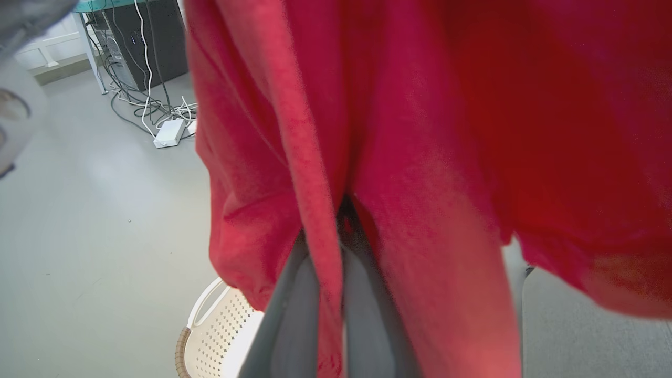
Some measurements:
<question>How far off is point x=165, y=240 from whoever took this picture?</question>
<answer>Maybe 0.726 metres.</answer>
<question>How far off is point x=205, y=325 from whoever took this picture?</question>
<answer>Maybe 0.426 metres.</answer>
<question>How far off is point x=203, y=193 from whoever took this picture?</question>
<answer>Maybe 0.867 metres.</answer>
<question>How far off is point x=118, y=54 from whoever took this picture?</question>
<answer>Maybe 1.358 metres.</answer>
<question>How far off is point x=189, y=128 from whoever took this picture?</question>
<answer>Maybe 1.180 metres.</answer>
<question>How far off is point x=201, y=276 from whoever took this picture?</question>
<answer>Maybe 0.638 metres.</answer>
